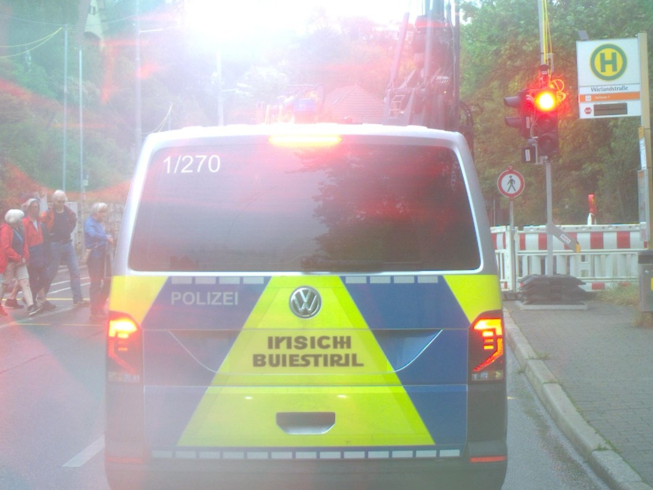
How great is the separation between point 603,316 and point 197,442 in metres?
14.7

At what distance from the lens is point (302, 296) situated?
22.9ft

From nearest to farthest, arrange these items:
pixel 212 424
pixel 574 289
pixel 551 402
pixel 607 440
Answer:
pixel 212 424 → pixel 607 440 → pixel 551 402 → pixel 574 289

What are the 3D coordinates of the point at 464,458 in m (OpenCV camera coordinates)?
(0.59, 0.91, 7.02)

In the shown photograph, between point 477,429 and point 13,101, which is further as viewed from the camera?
point 13,101

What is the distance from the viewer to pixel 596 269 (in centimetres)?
2410

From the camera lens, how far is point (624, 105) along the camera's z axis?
19.1m

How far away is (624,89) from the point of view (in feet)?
62.7

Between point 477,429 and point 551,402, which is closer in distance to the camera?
point 477,429

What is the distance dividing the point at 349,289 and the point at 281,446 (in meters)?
0.73

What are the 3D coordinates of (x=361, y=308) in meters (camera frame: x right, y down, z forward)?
(0.15, 0.27, 7.01)

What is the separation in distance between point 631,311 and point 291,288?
15.5 meters

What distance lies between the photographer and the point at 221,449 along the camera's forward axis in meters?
7.01

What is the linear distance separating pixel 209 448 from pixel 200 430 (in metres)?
0.09

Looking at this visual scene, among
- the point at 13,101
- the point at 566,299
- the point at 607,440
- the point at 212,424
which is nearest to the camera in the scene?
the point at 212,424

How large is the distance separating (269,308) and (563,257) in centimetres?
1598

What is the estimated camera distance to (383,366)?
23.0ft

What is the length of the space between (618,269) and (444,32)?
3365 centimetres

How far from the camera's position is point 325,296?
275 inches

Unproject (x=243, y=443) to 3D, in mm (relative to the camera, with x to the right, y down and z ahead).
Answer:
(-357, 848, 7021)

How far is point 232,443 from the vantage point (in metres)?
7.02

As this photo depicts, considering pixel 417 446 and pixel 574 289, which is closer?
pixel 417 446

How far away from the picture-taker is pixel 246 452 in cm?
698
